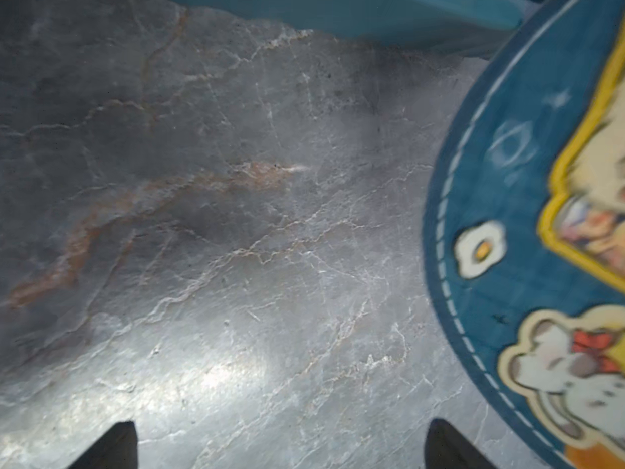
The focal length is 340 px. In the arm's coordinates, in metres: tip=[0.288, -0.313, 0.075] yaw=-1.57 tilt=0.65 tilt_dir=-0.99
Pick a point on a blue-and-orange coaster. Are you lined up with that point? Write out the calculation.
Blue-and-orange coaster: pixel (587, 227)
Going straight down, the gripper lands at: (198, 362)
Error right in the image ≈ 0.070 m
Error up in the image ≈ 0.057 m
Image right, in the arm's axes = (cos(yaw), sin(yaw)) = (cos(-1.57), sin(-1.57)) = (0.001, -1.000)
Image up, in the arm's axes = (-sin(yaw), cos(yaw)) = (1.000, 0.001)
Move = error right × image right + error up × image up = 0.070 × (0.001, -1.000) + 0.057 × (1.000, 0.001) = (0.057, -0.070) m
New position = tip + move = (0.288, -0.313) + (0.057, -0.070) = (0.345, -0.383) m
Length of the move = √(0.057² + (-0.070)²) = 0.090 m
Lined up (within 0.02 m)? 0.090 ≥ 0.02, so no
